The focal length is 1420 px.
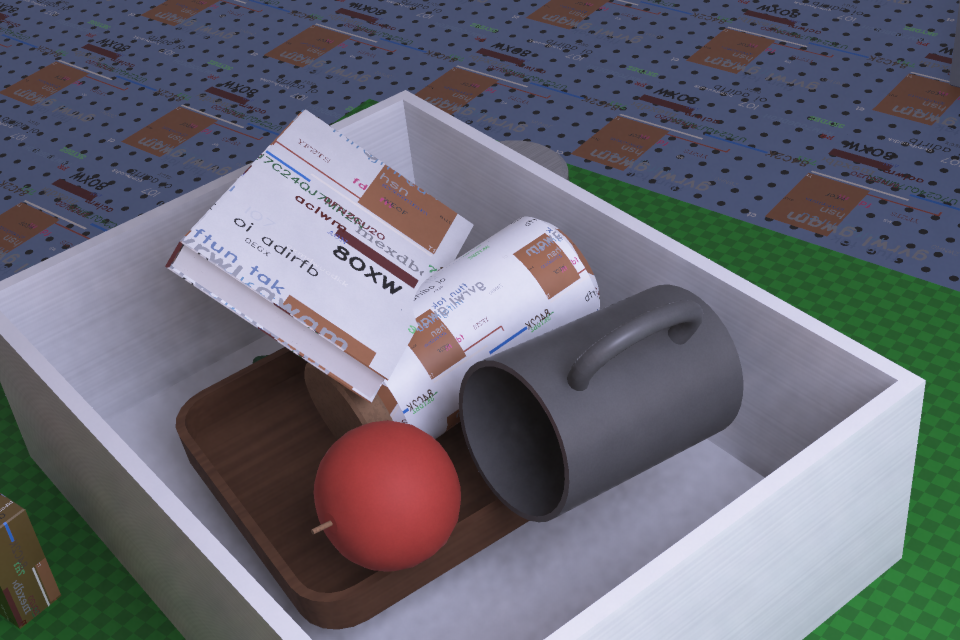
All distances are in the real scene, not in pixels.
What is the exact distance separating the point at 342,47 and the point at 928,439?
2.240 meters

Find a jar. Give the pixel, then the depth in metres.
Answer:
(469,326), 0.724 metres

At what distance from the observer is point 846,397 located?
684 millimetres

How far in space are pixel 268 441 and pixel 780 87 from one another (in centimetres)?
198.8

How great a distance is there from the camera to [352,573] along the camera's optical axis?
69.9 centimetres

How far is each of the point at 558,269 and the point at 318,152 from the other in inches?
5.97

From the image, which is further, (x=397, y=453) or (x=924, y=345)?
(x=924, y=345)

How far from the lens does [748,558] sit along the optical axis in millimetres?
613

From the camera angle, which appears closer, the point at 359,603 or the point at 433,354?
the point at 359,603

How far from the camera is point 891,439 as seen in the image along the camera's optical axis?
65.2 cm

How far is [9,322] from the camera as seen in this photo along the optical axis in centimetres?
74.8

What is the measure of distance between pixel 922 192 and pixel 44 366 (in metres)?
1.841

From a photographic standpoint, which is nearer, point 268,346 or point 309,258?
point 309,258

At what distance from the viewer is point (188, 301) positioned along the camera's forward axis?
2.814 ft

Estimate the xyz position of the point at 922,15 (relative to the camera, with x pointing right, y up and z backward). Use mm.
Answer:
(859, 591, -2749)

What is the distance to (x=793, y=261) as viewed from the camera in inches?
36.36

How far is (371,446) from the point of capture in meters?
0.640

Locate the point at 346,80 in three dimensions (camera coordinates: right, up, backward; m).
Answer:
(-0.260, 0.467, -2.762)
